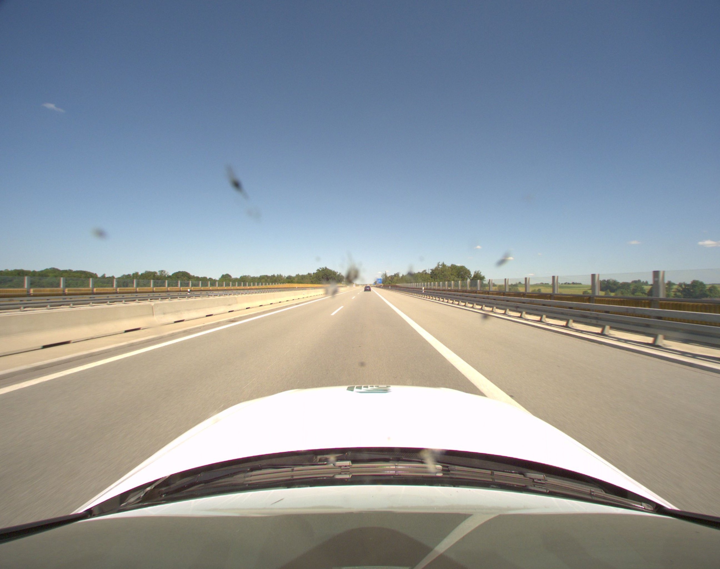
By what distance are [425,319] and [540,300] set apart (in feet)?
14.4

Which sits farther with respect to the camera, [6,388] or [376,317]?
[376,317]

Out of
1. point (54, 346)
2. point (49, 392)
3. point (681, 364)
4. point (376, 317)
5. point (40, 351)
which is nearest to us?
point (49, 392)

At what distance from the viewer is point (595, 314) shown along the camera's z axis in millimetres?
7522

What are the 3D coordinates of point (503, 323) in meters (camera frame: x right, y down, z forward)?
(5.18, 1.51, 10.06)

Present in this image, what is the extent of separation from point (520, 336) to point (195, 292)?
123 feet

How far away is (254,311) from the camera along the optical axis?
50.0 ft

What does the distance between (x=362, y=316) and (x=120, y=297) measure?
73.4ft

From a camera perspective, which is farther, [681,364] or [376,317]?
[376,317]

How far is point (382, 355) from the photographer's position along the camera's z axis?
229 inches

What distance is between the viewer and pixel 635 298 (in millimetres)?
7902

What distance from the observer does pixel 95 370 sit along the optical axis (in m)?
5.06

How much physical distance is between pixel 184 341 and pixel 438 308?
1357 cm

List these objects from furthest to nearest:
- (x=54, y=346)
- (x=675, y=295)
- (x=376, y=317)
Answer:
(x=376, y=317)
(x=675, y=295)
(x=54, y=346)

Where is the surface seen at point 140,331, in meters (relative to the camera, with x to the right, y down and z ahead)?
(-6.97, 1.49, 8.36)

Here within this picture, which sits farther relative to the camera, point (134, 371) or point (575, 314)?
point (575, 314)

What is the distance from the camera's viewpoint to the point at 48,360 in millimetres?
5350

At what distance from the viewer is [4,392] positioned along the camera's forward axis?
4009 millimetres

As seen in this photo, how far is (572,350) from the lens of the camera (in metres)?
5.98

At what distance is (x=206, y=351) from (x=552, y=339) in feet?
28.6

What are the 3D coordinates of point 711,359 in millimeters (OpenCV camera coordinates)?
(6306, 1380, 4907)

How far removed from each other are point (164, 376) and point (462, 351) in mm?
5844

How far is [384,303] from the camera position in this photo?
2193cm
